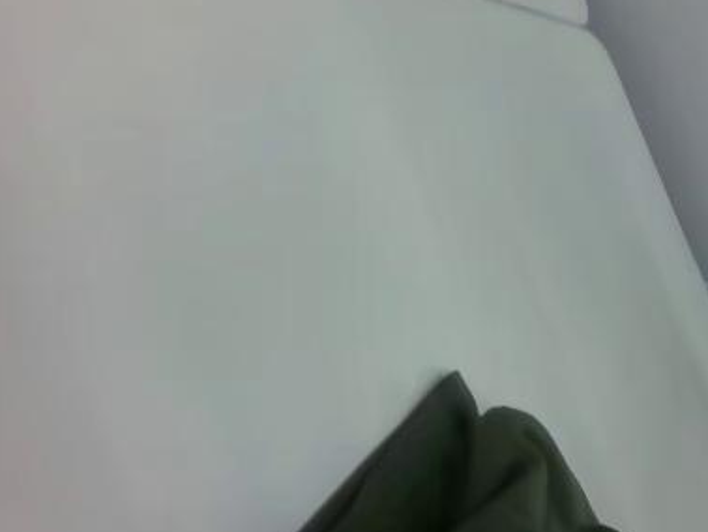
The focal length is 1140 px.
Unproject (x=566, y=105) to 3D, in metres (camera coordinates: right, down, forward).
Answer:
(0.134, -0.101, 0.726)

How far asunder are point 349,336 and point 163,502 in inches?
5.02

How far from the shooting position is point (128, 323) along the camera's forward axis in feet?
1.20

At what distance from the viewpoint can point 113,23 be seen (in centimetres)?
42.0

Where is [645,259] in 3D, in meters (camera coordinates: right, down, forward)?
(0.185, -0.004, 0.727)

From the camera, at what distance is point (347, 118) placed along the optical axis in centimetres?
51.8

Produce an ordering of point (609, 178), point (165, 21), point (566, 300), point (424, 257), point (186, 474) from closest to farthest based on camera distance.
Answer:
point (186, 474)
point (165, 21)
point (424, 257)
point (566, 300)
point (609, 178)

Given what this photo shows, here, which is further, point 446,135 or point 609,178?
point 609,178

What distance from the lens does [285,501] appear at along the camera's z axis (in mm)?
386

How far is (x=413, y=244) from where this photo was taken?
51.7 centimetres

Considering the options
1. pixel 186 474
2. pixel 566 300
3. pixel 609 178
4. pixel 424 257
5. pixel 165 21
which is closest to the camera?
pixel 186 474

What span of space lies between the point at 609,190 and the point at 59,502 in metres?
0.49

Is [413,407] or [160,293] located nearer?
[160,293]

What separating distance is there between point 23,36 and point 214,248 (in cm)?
9.4

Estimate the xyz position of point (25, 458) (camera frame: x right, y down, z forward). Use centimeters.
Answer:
(-9.1, 5.3, 31.6)

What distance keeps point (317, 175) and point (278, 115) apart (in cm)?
2.9

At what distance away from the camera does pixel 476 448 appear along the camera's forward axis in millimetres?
470

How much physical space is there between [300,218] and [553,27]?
36.7cm

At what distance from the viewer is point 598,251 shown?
676 millimetres

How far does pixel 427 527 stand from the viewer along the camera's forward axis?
0.43m

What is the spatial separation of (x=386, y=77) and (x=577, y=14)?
29.7 cm

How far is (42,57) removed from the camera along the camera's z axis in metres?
0.39

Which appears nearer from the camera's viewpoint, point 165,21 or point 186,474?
point 186,474
